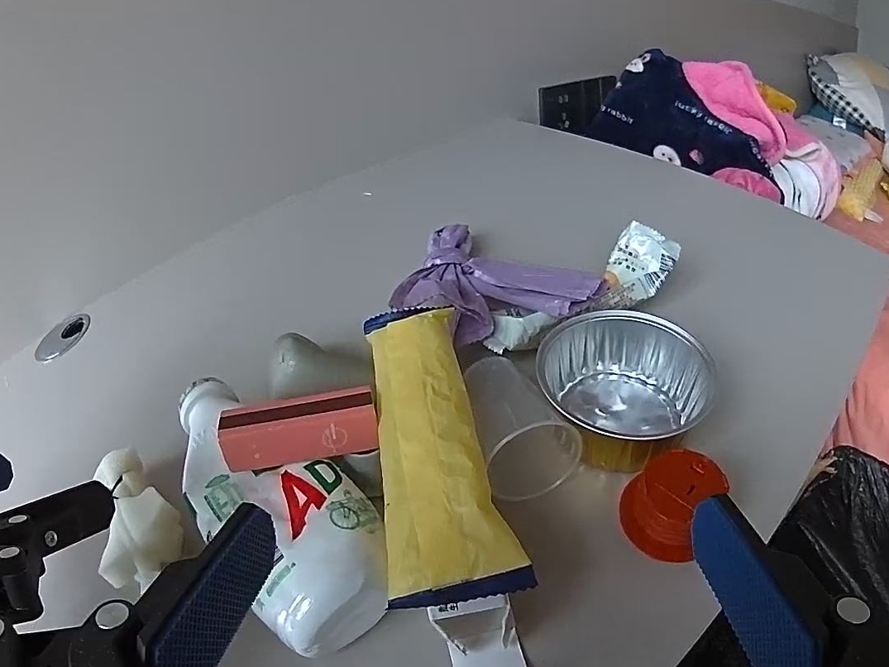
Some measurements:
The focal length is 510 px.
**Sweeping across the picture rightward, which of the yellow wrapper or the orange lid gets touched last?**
the orange lid

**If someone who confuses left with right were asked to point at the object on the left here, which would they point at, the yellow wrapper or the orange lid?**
the orange lid

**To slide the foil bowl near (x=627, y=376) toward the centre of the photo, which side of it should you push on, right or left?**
right

